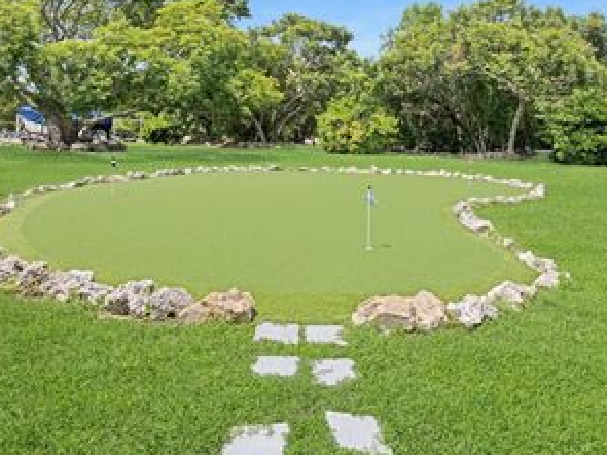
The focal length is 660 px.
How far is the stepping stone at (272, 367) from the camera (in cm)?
344.9
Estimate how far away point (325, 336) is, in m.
3.84
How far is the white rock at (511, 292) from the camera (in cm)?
454.3
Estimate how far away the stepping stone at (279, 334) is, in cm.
385.0
